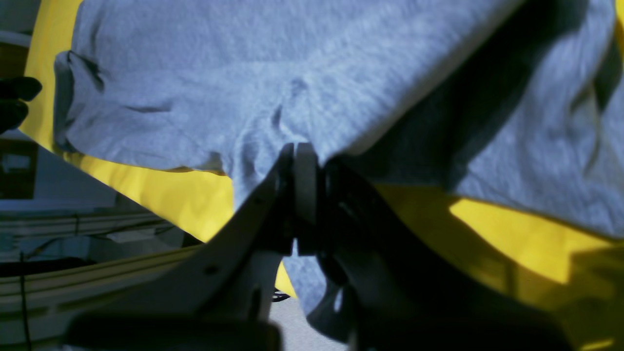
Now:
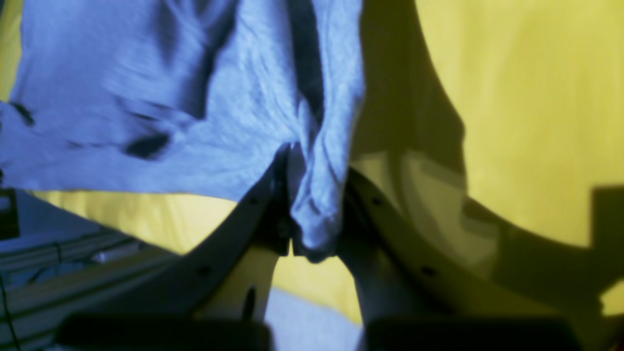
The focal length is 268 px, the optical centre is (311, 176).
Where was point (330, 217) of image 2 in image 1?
moved
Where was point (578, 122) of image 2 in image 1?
out of view
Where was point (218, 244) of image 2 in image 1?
on the gripper
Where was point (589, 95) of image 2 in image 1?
out of view
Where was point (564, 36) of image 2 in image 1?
out of view
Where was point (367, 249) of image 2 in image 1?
on the gripper
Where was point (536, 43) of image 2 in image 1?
out of view
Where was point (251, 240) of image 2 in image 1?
on the gripper
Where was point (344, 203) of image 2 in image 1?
on the gripper
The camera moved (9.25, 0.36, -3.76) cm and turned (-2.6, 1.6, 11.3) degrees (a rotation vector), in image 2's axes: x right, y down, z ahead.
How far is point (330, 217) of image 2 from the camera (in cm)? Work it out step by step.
Match in image 1: it moved, so can't triangulate
Depth by eye ≈ 8.8 cm
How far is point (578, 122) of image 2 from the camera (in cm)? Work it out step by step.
Match in image 1: out of view, so can't triangulate
Depth by eye ≈ 11.1 cm
